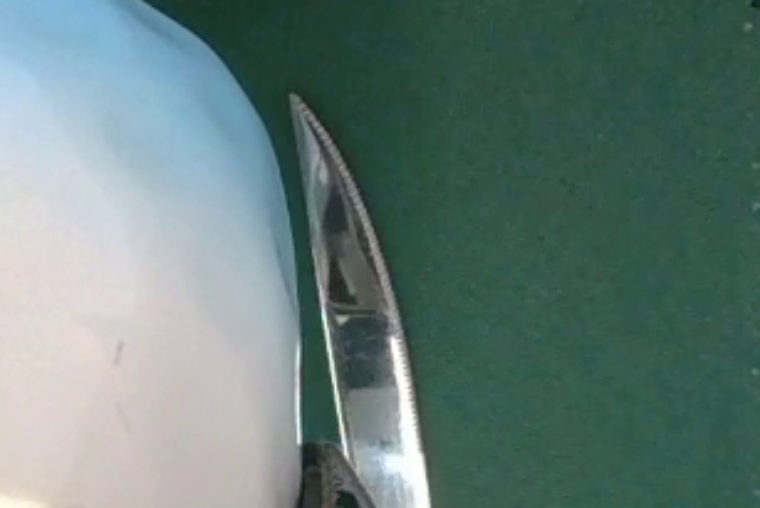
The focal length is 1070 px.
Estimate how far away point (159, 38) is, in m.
0.139
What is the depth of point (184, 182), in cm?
12.3
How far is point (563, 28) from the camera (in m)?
0.215
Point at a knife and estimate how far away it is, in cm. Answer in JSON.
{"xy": [360, 315], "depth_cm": 23.8}
